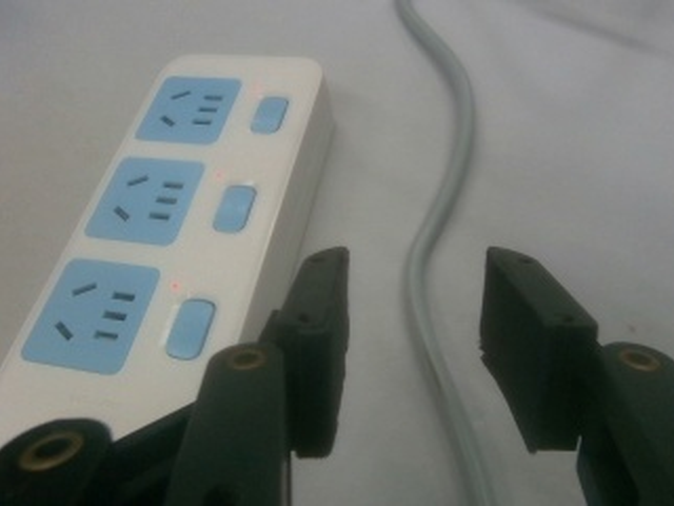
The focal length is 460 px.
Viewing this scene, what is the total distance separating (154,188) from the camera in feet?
0.542

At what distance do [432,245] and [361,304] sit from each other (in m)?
0.035

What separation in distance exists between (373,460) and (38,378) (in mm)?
101

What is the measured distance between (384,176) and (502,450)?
110 mm

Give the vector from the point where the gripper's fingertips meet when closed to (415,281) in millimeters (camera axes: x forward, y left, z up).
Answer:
(50, -10, -4)

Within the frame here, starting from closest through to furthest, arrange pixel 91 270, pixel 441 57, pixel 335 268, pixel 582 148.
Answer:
pixel 335 268
pixel 91 270
pixel 582 148
pixel 441 57

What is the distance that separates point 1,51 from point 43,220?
0.426ft

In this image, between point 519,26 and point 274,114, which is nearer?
point 274,114

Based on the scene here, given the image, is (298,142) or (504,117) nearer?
(298,142)

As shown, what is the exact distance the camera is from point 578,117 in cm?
18.4

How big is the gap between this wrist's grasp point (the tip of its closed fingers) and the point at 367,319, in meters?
0.053

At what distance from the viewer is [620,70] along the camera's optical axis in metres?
0.192

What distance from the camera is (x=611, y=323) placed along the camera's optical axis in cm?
14.5

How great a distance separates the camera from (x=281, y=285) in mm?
160

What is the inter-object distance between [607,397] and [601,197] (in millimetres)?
130

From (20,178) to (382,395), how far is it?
19.2cm

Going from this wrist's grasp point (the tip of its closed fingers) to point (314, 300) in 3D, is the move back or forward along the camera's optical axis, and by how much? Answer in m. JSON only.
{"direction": "back", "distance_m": 0.031}

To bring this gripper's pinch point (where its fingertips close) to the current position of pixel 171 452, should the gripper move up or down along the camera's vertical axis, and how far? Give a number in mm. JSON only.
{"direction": "down", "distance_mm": 22}

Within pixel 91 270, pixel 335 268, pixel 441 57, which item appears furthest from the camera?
pixel 441 57

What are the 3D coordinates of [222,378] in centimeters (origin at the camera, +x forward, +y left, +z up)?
(6.7, 1.6, -1.8)

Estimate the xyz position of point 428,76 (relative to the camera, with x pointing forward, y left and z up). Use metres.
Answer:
(0.208, -0.042, 0.081)

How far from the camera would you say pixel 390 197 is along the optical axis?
18.2 centimetres

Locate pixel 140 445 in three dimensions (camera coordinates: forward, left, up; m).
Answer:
(0.065, 0.027, -0.026)

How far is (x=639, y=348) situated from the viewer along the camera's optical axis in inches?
2.63

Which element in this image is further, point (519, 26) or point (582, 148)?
point (519, 26)

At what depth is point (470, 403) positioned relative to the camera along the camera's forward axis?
0.142m

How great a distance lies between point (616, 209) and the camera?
0.162 m
